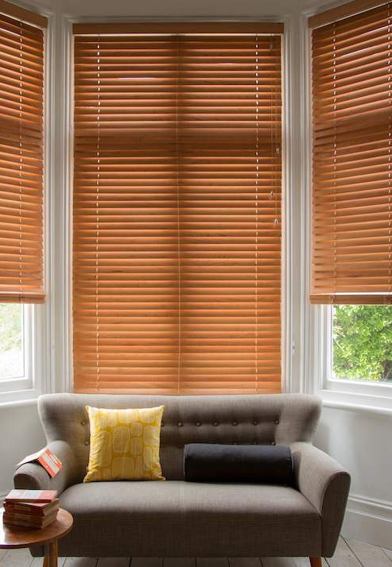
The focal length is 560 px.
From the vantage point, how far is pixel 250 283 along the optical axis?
11.4ft

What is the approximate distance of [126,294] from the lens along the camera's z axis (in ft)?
11.3

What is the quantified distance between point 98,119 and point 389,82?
172 centimetres

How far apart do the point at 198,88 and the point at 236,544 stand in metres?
2.62

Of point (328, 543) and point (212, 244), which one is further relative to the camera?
point (212, 244)

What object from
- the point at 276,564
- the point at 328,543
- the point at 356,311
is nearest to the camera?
the point at 328,543

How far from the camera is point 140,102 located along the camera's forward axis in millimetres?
3525

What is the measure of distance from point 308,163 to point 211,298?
1.03 metres

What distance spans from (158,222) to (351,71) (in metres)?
1.45

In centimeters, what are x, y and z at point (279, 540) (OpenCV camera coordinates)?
(37, 113, 240)

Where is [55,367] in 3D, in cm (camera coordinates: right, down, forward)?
(-87, 52, 339)

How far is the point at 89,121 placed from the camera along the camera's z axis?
3.50 meters

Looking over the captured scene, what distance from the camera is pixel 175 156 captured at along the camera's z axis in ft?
11.5

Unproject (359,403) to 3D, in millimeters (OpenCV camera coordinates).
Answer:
(960, 711, 3266)

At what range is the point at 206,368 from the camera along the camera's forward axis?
3.42m

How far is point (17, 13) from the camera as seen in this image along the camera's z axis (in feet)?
11.0

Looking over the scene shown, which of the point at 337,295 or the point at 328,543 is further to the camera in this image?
the point at 337,295

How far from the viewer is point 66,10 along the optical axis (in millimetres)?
3489

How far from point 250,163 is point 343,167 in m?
0.56

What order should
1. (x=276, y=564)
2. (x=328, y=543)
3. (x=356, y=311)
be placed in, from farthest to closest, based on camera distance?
1. (x=356, y=311)
2. (x=276, y=564)
3. (x=328, y=543)

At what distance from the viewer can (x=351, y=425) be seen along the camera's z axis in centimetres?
324

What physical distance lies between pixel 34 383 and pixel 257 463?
4.90ft

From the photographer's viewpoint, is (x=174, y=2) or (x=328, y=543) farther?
(x=174, y=2)
